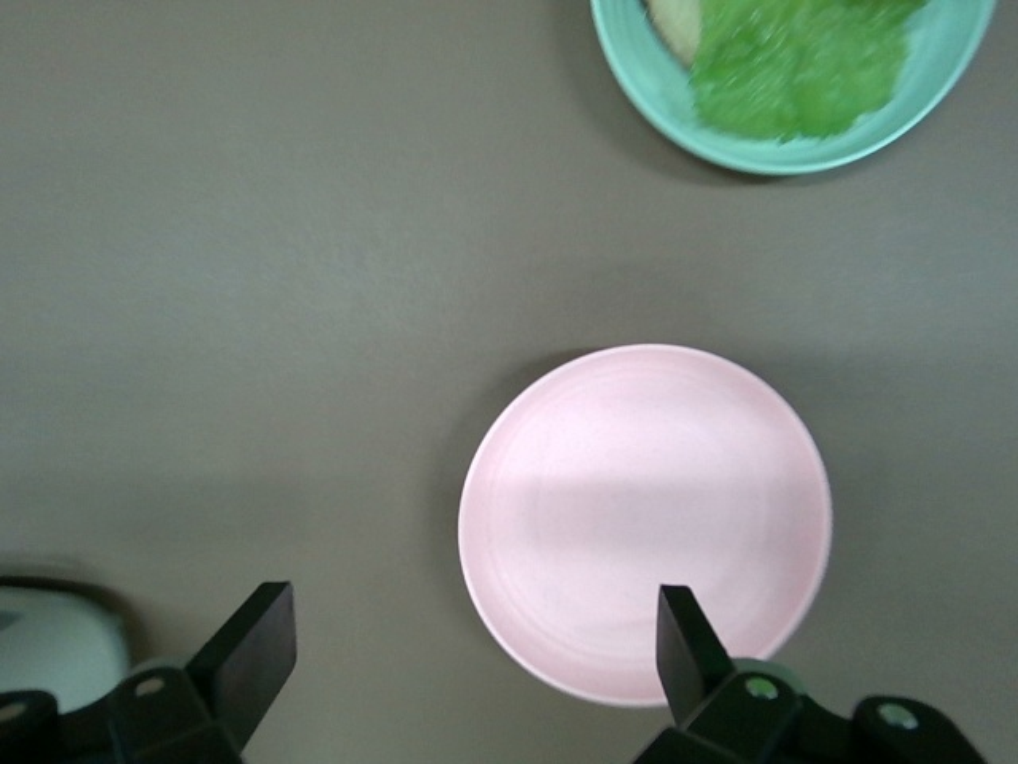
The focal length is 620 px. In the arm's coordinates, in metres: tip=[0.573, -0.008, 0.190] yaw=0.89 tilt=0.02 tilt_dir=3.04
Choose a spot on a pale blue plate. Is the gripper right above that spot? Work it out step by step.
Pale blue plate: at (948, 27)
Where the gripper would land: (500, 479)
Error right in the picture ≈ 0.239 m
Error up in the picture ≈ 0.232 m
Picture right, in the arm's axes = (cos(yaw), sin(yaw)) = (cos(0.89), sin(0.89)) = (0.629, 0.777)
Picture up, in the arm's axes = (-sin(yaw), cos(yaw)) = (-0.777, 0.629)
Move = error right * picture right + error up * picture up = 0.239 * (0.629, 0.777) + 0.232 * (-0.777, 0.629) = (-0.030, 0.332) m
Target = tip + move = (0.573, -0.008) + (-0.030, 0.332) = (0.543, 0.324) m
Distance to move = sqrt((-0.030)^2 + 0.332^2) = 0.333 m
Lined up (within 0.02 m)? 0.333 >= 0.02, so no
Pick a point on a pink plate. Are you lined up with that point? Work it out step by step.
Pink plate: at (648, 465)
Where the gripper would land: (500, 479)
Error right in the picture ≈ 0.084 m
Error up in the picture ≈ 0.003 m
Picture right, in the arm's axes = (cos(yaw), sin(yaw)) = (cos(0.89), sin(0.89)) = (0.629, 0.777)
Picture up, in the arm's axes = (-sin(yaw), cos(yaw)) = (-0.777, 0.629)
Move = error right * picture right + error up * picture up = 0.084 * (0.629, 0.777) + 0.003 * (-0.777, 0.629) = (0.051, 0.067) m
Target = tip + move = (0.573, -0.008) + (0.051, 0.067) = (0.624, 0.059) m
Distance to move = sqrt(0.051^2 + 0.067^2) = 0.084 m
Lined up (within 0.02 m)? 0.084 >= 0.02, so no
